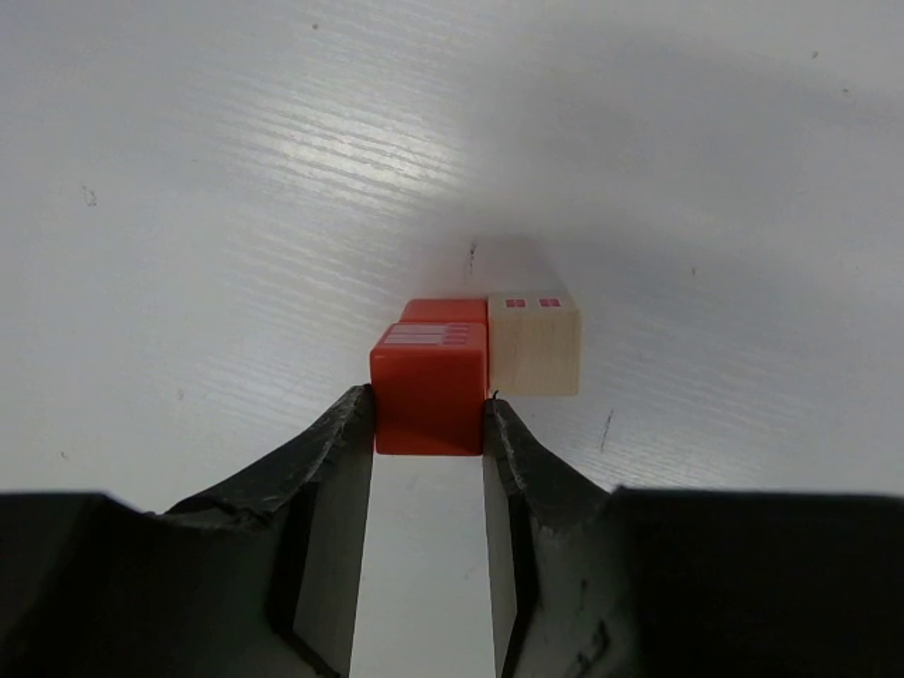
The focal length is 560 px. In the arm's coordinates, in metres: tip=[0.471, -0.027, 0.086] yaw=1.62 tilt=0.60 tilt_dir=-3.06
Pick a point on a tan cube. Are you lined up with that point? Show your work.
Tan cube: at (534, 325)
Spot straight below the gripper: (429, 406)
Offset right in the picture ~ 0.032 m
Offset up in the picture ~ 0.013 m
Picture right, in the arm's axes = (cos(yaw), sin(yaw)) = (cos(1.62), sin(1.62)) = (-0.049, 0.999)
Picture up, in the arm's axes = (-sin(yaw), cos(yaw)) = (-0.999, -0.049)
Move = offset right * picture right + offset up * picture up = 0.032 * (-0.049, 0.999) + 0.013 * (-0.999, -0.049) = (-0.015, 0.031) m
New position = tip + move = (0.471, -0.027) + (-0.015, 0.031) = (0.456, 0.004) m
Length of the move = sqrt((-0.015)**2 + 0.031**2) = 0.034 m
Lined up (within 0.02 m)? 0.034 >= 0.02, so no
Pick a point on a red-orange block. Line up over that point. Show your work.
Red-orange block: at (428, 366)
Spot straight below the gripper: (429, 406)
Offset right in the picture ~ 0.001 m
Offset up in the picture ~ 0.012 m
Picture right, in the arm's axes = (cos(yaw), sin(yaw)) = (cos(1.62), sin(1.62)) = (-0.049, 0.999)
Picture up, in the arm's axes = (-sin(yaw), cos(yaw)) = (-0.999, -0.049)
Move = offset right * picture right + offset up * picture up = 0.001 * (-0.049, 0.999) + 0.012 * (-0.999, -0.049) = (-0.012, 0.000) m
New position = tip + move = (0.471, -0.027) + (-0.012, 0.000) = (0.459, -0.027) m
Length of the move = sqrt((-0.012)**2 + 0.000**2) = 0.012 m
Already lined up (within 0.02 m)? 0.012 < 0.02, so yes
